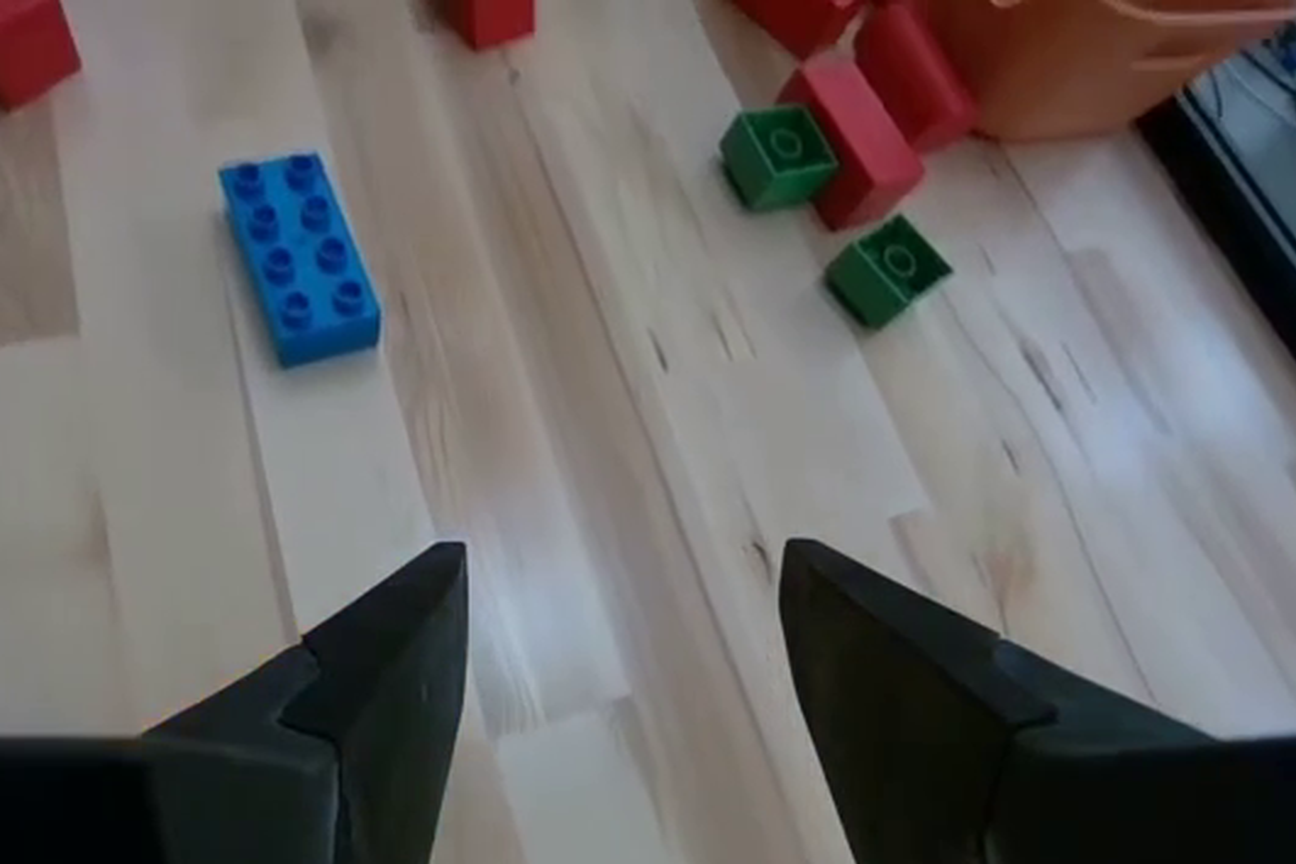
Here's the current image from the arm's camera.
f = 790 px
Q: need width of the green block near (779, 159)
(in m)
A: About 0.041m.
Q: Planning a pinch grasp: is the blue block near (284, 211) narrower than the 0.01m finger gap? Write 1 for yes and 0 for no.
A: 0
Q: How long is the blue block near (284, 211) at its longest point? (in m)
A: About 0.066m.
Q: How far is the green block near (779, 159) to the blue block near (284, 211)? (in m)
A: About 0.185m.
